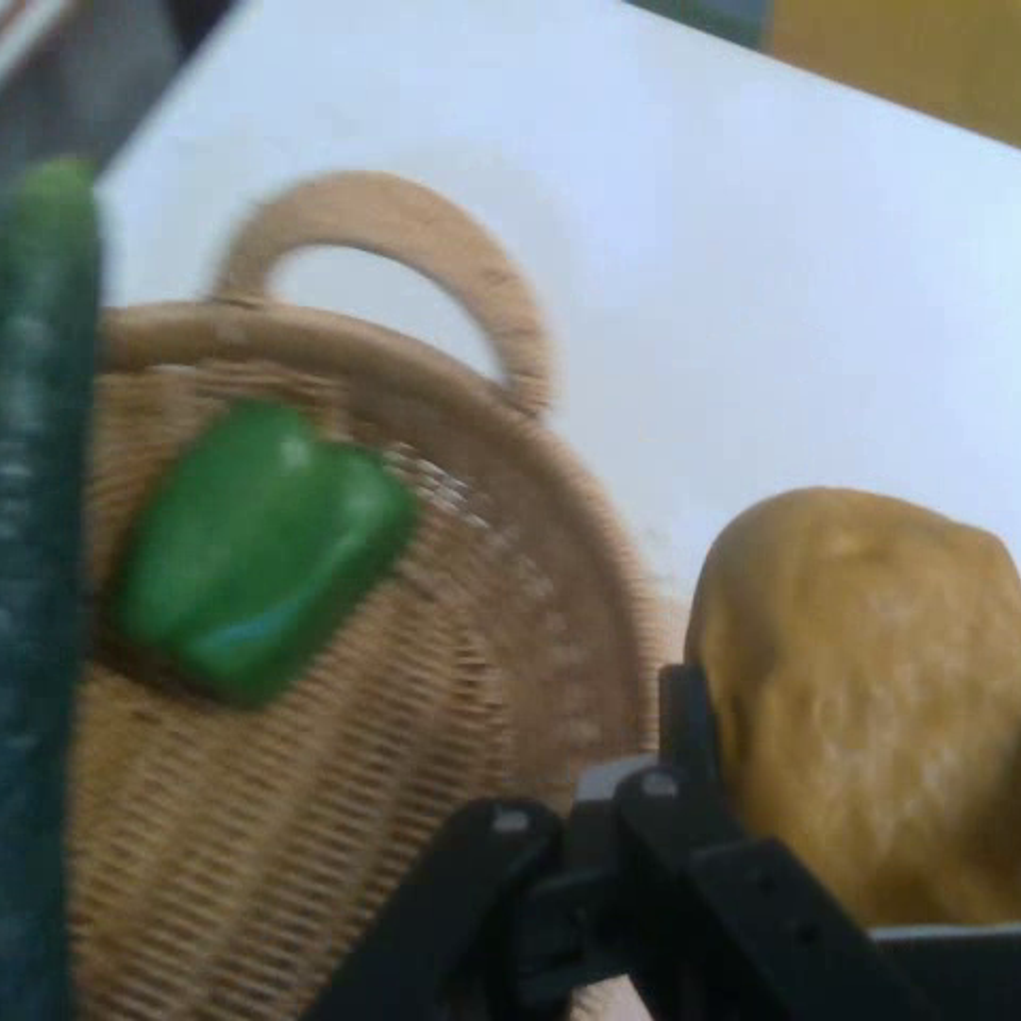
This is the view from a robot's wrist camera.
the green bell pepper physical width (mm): 79
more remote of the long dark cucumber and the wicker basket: wicker basket
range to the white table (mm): 497
